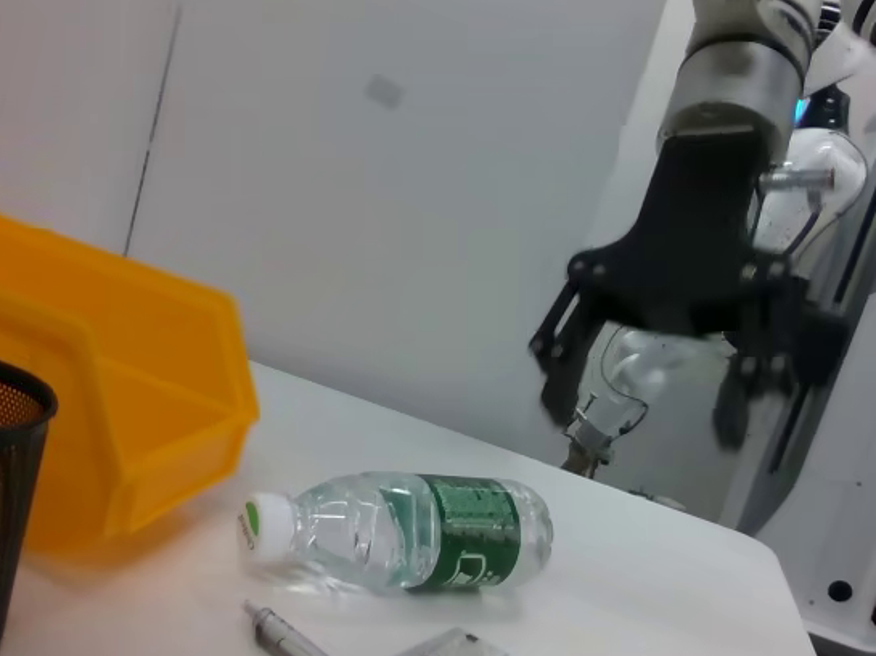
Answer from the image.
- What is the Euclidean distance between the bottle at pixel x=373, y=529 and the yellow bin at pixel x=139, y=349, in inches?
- Close to 6.8 inches.
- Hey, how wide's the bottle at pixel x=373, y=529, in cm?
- About 5.8 centimeters, judging by the image.
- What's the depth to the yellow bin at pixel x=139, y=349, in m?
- Maybe 0.564 meters.
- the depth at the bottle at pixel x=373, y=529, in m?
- Around 0.496 meters.
